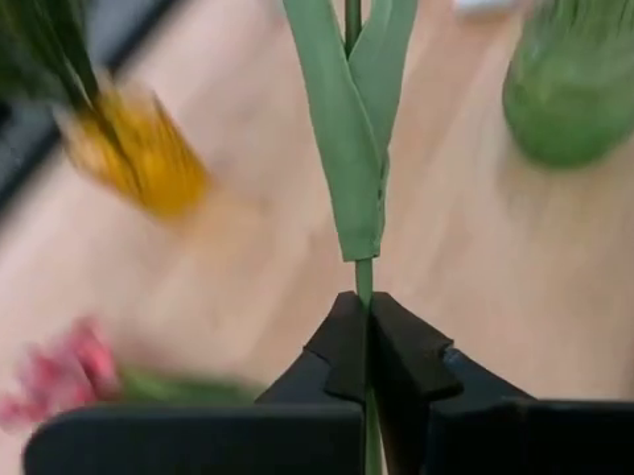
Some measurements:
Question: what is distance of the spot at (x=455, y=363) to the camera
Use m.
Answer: I'd estimate 0.067 m.

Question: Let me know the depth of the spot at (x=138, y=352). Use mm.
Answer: Roughly 289 mm.

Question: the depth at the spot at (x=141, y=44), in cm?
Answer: It's about 45.9 cm away.

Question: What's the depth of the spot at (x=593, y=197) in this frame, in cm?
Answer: Estimated at 25.3 cm.

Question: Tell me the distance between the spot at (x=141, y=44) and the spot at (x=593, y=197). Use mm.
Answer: Approximately 447 mm.

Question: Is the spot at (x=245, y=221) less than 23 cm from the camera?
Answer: no

